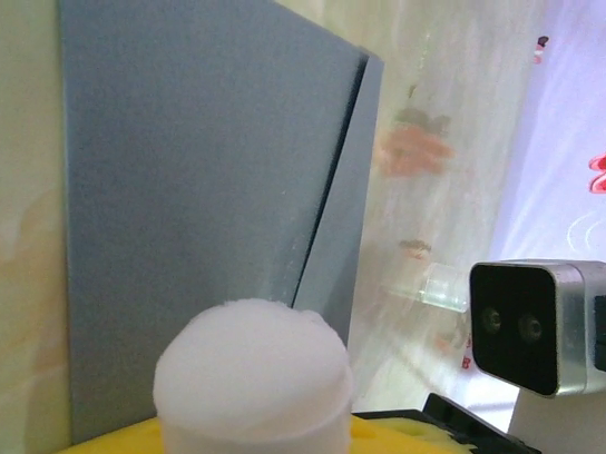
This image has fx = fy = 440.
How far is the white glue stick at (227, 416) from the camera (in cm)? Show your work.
Physical size ≈ 2.2 cm
Edges: (158, 417), (349, 416)
Size in pixels = √((349 - 158)² + (417 - 416)²) = 191 px
Depth = focal length · physical size / size in pixels = 440 · 2.2 / 191 = 5.1 cm
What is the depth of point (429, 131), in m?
0.20
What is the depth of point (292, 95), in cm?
10.3
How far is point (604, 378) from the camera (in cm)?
12.9
